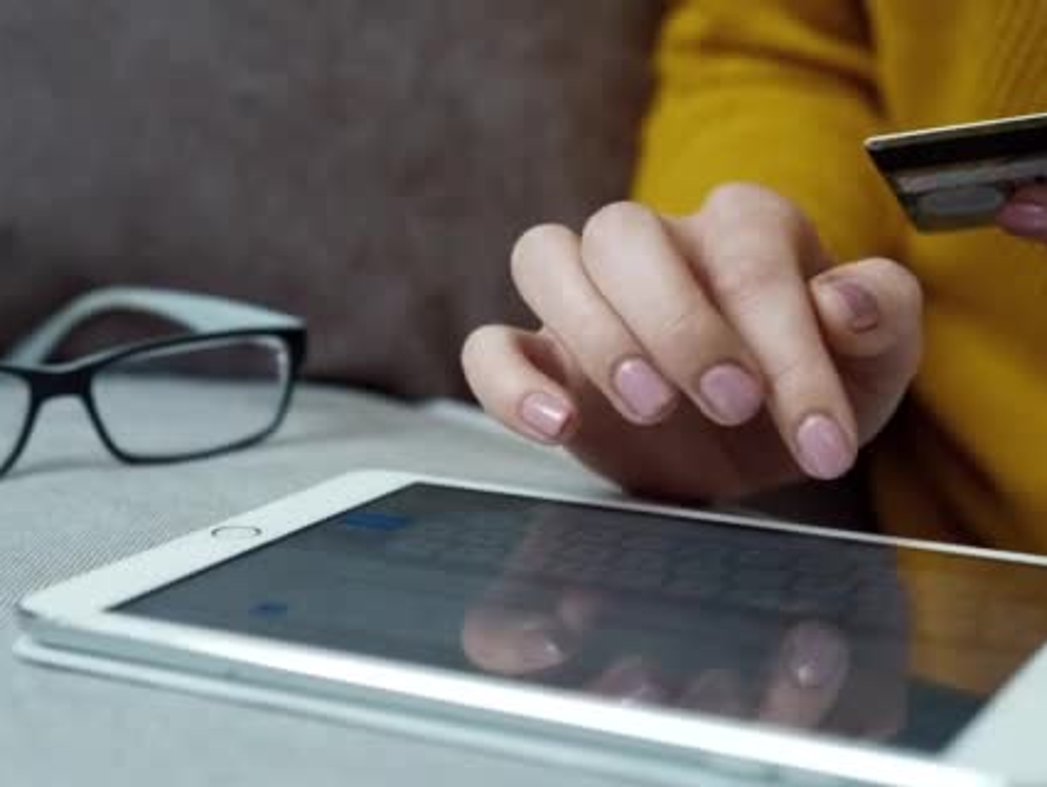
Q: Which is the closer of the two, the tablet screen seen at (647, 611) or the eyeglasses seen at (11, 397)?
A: The tablet screen
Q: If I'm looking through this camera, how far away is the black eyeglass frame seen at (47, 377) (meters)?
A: 0.533 meters
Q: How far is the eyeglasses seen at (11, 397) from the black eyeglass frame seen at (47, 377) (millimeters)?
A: 54 millimeters
